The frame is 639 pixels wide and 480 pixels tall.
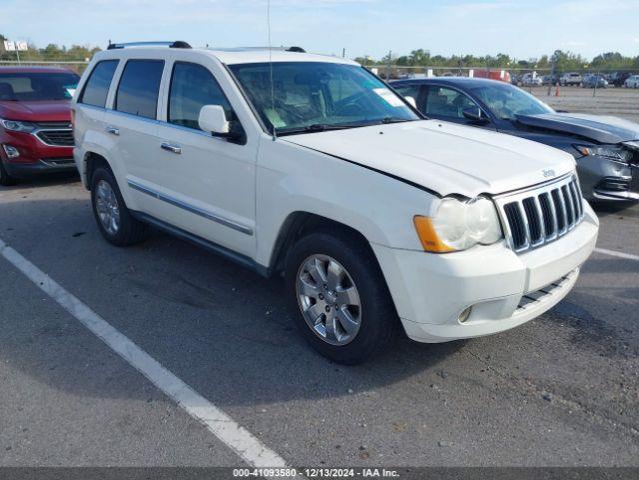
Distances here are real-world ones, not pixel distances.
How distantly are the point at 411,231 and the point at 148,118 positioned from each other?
9.54 feet

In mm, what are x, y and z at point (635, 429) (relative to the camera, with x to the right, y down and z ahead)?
(1629, 976, 2934)

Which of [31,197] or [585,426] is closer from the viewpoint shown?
[585,426]

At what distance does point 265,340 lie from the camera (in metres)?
3.91

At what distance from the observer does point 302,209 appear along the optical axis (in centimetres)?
346

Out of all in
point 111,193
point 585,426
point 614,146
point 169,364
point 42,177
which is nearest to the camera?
point 585,426

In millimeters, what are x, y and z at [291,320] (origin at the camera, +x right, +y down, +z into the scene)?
(-210, 593, 4195)

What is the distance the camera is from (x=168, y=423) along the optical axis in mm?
3037

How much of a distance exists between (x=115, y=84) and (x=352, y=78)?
7.60 ft

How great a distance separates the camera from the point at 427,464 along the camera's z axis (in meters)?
2.71

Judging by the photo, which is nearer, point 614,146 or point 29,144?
point 614,146

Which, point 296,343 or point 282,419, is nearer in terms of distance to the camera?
point 282,419

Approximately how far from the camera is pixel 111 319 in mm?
4262

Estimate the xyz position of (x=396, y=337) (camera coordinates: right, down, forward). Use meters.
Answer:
(0.53, 0.67, 3.90)

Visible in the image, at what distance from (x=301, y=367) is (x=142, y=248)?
9.68 feet

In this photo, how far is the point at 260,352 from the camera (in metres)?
3.75

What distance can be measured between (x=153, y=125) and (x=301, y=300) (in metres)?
2.14

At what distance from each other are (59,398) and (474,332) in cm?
238

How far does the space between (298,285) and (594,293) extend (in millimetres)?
2553

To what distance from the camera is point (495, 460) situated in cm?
273

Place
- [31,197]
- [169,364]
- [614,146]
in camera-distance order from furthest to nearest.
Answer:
[31,197] > [614,146] > [169,364]

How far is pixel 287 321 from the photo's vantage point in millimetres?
4184

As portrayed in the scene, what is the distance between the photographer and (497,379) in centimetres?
341
